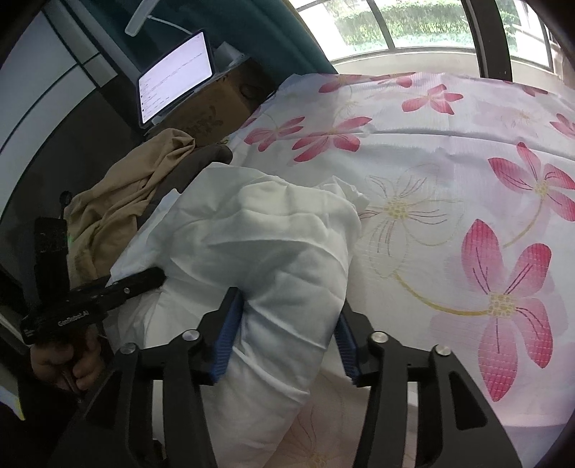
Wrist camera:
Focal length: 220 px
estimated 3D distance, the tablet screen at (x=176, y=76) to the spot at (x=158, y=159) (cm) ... 28.6
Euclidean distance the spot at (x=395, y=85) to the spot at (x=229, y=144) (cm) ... 30.3
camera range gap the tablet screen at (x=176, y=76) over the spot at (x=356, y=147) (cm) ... 14.4
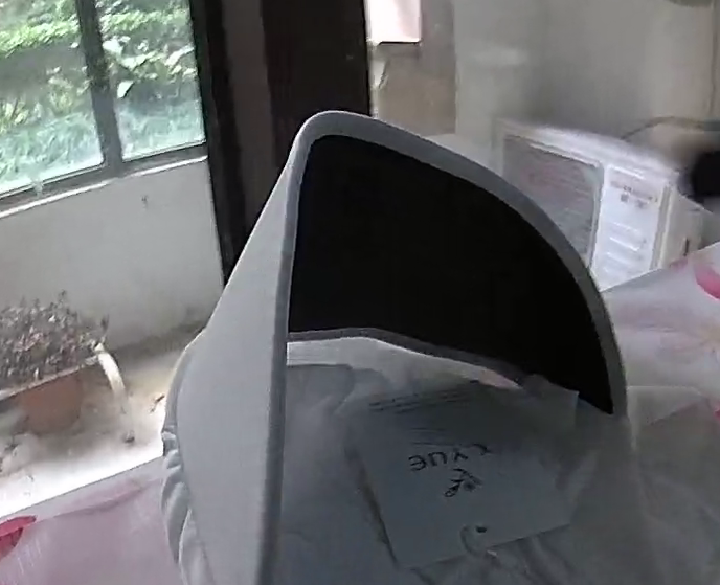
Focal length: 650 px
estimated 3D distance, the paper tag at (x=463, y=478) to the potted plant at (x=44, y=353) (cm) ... 131.6
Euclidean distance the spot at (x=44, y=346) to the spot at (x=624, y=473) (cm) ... 135.0
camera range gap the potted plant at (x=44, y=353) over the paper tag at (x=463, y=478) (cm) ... 109.2
